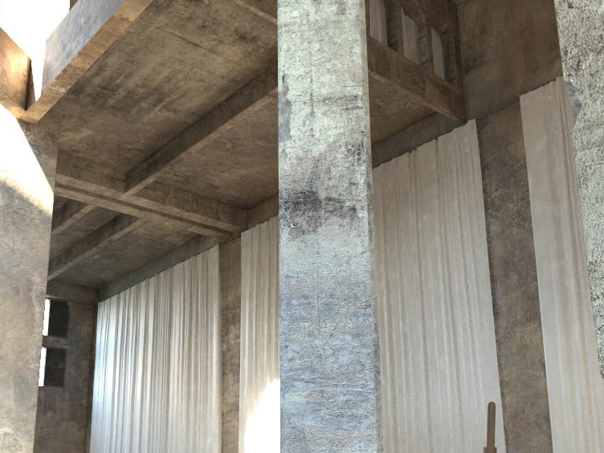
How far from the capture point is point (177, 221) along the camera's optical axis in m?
18.8

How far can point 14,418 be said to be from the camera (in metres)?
6.94

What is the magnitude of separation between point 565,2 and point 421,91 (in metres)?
11.0

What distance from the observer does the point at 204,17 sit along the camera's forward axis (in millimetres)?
12242

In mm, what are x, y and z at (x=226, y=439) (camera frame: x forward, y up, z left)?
(17905, -5536, 1965)

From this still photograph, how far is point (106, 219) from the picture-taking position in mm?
20094

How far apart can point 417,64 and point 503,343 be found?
544cm

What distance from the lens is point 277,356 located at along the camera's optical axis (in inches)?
664

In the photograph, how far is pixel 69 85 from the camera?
7430 millimetres

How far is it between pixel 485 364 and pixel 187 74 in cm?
766

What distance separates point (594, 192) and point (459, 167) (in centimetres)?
1176

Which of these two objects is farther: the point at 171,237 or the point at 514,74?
the point at 171,237

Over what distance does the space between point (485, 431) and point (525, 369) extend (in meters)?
1.30

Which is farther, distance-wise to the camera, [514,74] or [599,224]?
[514,74]

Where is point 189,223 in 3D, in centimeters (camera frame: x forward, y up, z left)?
(1905, 6, 301)

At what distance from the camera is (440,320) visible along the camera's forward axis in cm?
1333

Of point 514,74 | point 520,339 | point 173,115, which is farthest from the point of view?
point 173,115

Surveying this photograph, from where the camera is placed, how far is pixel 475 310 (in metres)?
12.7

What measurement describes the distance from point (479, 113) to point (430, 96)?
1.13 meters

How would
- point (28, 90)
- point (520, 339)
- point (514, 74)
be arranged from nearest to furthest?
point (28, 90) → point (520, 339) → point (514, 74)

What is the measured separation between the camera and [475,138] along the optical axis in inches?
543

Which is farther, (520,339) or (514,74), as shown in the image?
(514,74)

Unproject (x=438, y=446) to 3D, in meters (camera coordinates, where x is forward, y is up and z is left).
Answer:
(12.60, -4.04, -2.51)
